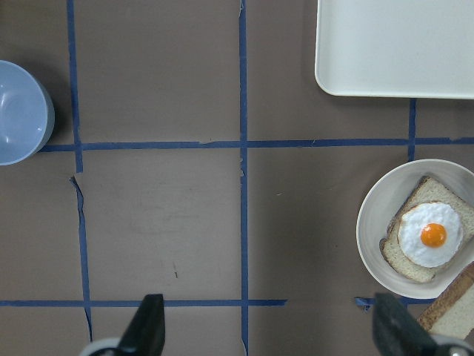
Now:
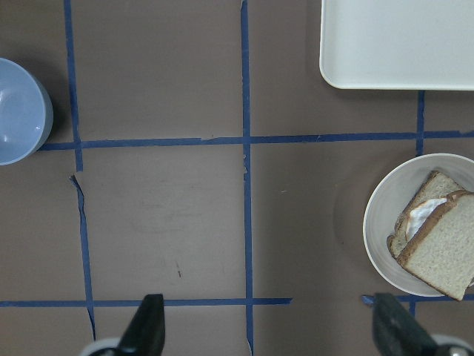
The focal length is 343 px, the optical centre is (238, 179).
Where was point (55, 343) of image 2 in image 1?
[52, 342]
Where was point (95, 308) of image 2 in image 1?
[92, 308]
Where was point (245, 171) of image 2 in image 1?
[242, 174]
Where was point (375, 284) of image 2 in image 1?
[368, 286]
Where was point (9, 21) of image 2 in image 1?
[13, 25]
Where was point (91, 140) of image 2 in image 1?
[91, 142]
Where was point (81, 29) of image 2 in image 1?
[83, 34]
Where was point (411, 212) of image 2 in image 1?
[403, 216]
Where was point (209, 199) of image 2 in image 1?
[207, 202]
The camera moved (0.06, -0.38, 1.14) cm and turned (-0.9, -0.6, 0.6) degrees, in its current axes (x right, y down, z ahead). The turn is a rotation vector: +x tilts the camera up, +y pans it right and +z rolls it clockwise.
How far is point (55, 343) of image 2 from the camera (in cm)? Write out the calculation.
In image 1: (52, 342)
Lens distortion: small
With the camera's turn undone = (52, 342) rotated by (0.9, 0.6, -0.6) degrees = (60, 336)
Shift in y = 336 − 343 = -7 px, too small to triangulate
Depth ≈ 52.6 cm
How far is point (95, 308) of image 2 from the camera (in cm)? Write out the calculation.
In image 1: (92, 308)
Lens distortion: small
With the camera's turn undone = (92, 308) rotated by (0.9, 0.6, -0.6) degrees = (98, 303)
Shift in y = 303 − 308 = -5 px, too small to triangulate
Depth ≈ 51.7 cm
